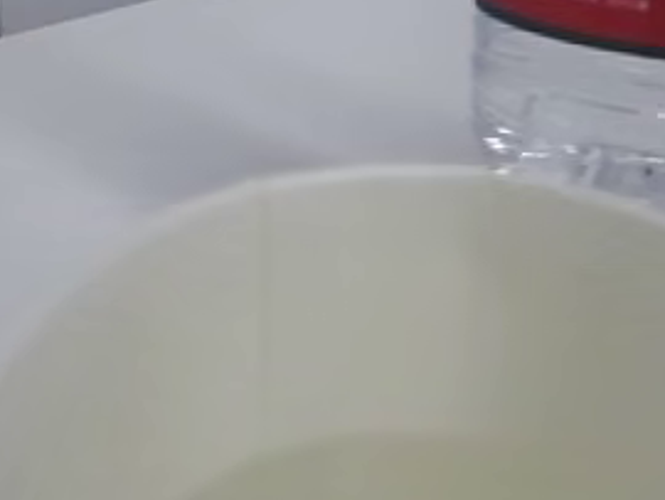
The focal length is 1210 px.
more remote of pixel [602, 60] and pixel [365, 129]	Pixel [365, 129].
larger camera distance pixel [501, 43] or pixel [513, 213]	Pixel [501, 43].
nearer to lens (pixel [488, 230] / pixel [419, 129])	Pixel [488, 230].
camera range to pixel [11, 139]	14.3 inches.
